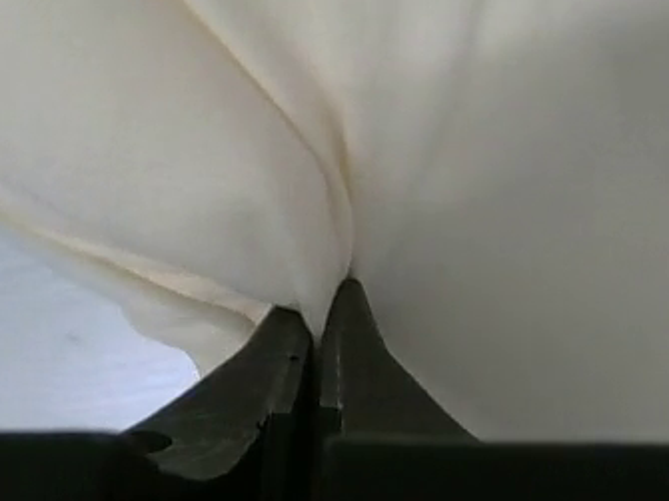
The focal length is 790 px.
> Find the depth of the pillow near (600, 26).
6.5 inches
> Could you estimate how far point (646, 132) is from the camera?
6.7 inches
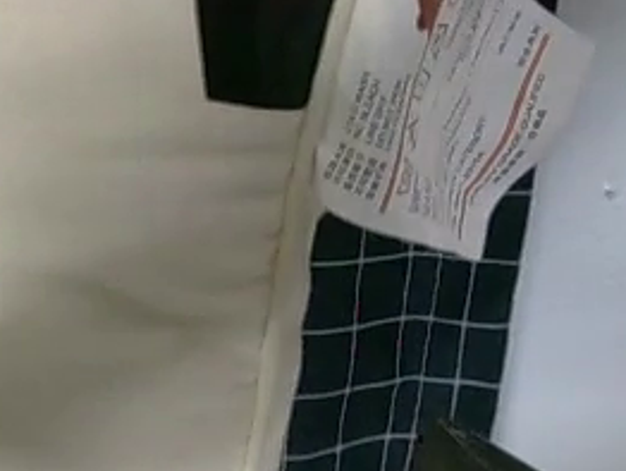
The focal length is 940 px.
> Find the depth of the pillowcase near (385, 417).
9.9 inches
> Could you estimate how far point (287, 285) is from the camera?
6.2 inches
